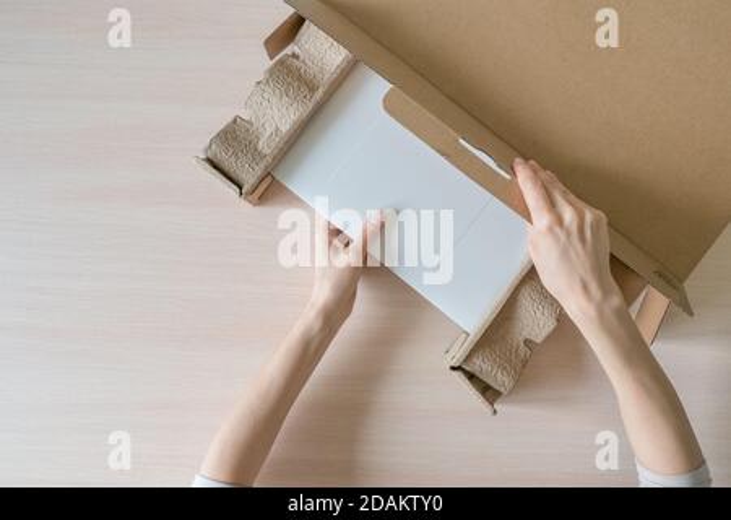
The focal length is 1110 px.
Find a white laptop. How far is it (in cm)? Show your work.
Location: (402, 184)
Edge pixels: (317, 112), (512, 288)
Size in the image = √((512 − 317)² + (288 − 112)²) = 263 px
True size ≈ 27.0 cm
Distance from the camera = focal length × true size ÷ size in the image = 1110 × 27.0 ÷ 263 = 114.0 cm
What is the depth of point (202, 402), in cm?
117.1
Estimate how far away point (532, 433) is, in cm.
116.2
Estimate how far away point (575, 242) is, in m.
0.993
